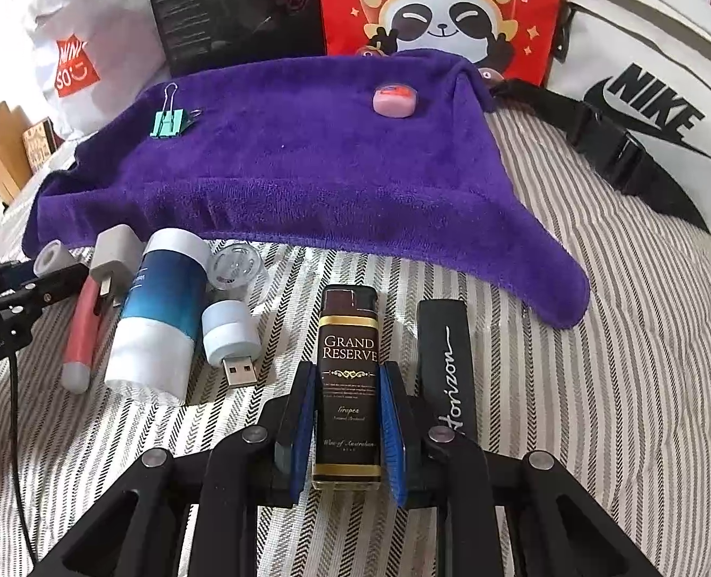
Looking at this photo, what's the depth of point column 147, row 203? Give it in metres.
Its depth is about 0.150 m.

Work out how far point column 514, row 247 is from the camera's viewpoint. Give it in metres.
I'd estimate 0.130 m.

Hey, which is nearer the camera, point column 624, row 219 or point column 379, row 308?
Closer: point column 379, row 308

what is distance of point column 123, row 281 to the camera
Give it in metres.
The depth is 0.144 m.

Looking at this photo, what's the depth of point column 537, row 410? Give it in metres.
Its depth is about 0.113 m.

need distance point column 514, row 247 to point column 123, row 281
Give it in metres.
approx 0.194 m

